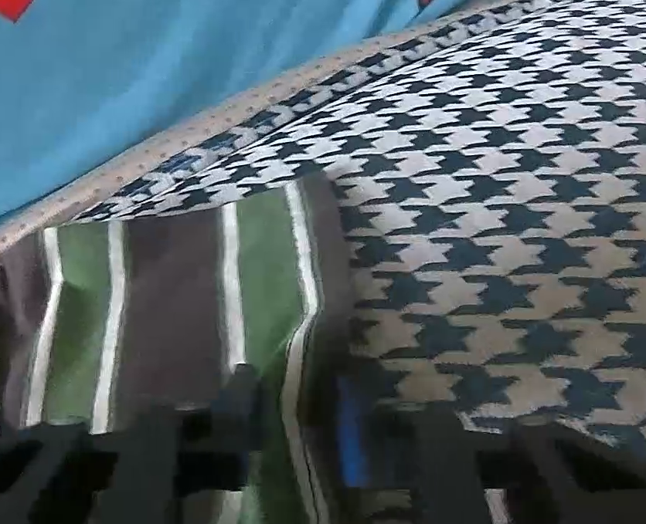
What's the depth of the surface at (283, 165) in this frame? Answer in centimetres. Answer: 25.6 cm.
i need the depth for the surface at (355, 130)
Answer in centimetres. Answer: Roughly 26.0 cm.
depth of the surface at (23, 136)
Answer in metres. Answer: 0.270 m, roughly.
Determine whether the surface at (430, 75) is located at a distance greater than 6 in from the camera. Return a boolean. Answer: true
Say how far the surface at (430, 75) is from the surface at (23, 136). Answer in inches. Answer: 8.4 in or so.
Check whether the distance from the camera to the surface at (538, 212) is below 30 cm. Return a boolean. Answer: true
